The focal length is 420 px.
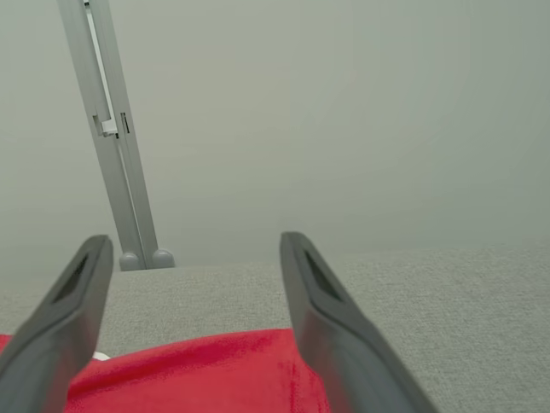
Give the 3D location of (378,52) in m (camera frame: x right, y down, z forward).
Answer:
(0.144, -0.221, 0.651)

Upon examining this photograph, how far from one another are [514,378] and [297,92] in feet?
1.572

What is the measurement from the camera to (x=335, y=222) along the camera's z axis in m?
0.752

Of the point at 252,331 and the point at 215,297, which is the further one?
the point at 215,297

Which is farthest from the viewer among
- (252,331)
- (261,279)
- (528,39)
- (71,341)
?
(528,39)

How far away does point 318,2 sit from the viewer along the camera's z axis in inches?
24.42

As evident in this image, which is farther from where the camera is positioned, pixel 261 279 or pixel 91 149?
pixel 91 149

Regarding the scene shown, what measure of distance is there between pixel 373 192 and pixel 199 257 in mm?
318

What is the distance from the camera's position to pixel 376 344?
0.081 metres

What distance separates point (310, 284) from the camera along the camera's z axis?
93 millimetres

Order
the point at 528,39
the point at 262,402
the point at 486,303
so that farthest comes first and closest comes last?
the point at 528,39 → the point at 486,303 → the point at 262,402

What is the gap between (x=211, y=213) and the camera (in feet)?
2.414

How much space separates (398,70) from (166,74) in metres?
0.343

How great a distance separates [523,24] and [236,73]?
0.394m

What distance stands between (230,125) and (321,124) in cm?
14.1

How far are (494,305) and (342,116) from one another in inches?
15.28

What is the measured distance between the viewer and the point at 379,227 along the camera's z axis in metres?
0.760

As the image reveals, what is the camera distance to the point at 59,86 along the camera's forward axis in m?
0.633

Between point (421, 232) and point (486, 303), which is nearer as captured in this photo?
point (486, 303)

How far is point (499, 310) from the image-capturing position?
36.5 cm

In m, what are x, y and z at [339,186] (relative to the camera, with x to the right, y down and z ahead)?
(0.101, -0.032, 0.728)

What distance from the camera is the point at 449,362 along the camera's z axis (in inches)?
12.13

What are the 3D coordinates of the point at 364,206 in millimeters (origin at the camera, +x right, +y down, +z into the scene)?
(143, 1, 745)
